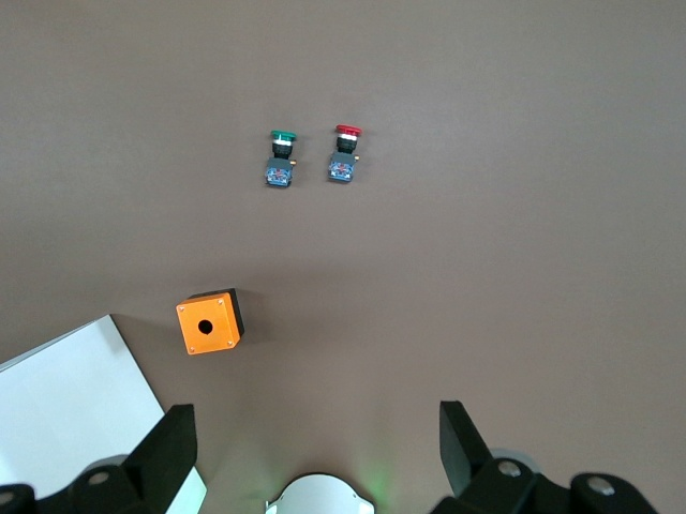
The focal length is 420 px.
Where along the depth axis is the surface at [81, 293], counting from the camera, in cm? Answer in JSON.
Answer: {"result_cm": 66.5}
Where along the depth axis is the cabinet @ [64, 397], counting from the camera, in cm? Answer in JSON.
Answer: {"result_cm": 50.9}
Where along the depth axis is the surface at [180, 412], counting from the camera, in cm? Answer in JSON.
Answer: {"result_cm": 13.9}
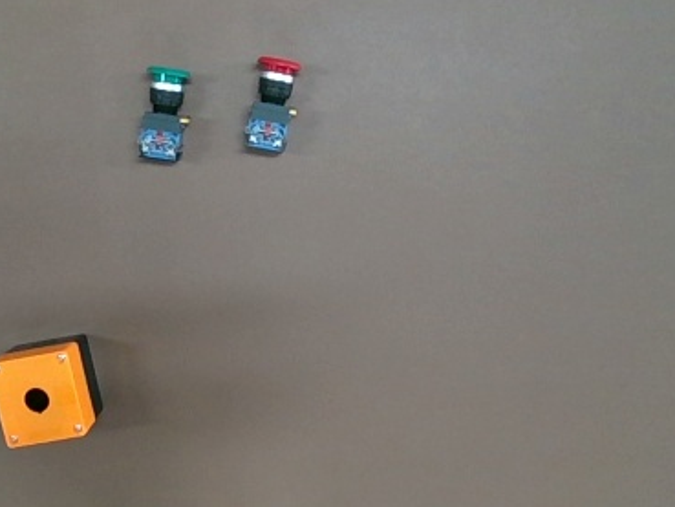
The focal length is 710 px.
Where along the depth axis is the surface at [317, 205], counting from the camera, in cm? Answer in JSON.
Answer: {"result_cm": 64.2}
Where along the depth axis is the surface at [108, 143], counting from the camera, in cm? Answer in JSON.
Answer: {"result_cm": 62.2}
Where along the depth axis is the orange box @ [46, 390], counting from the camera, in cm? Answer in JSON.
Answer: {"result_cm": 58.2}
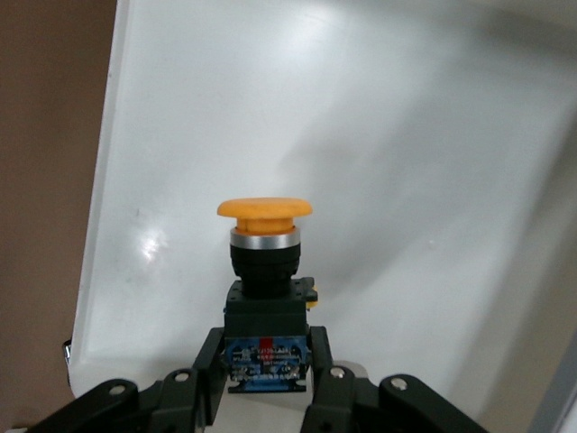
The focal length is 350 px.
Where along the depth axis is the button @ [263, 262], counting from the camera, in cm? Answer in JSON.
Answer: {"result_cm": 13.4}
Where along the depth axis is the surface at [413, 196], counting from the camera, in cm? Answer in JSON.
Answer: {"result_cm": 19.3}
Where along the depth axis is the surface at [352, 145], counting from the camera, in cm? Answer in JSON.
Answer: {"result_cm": 18.8}
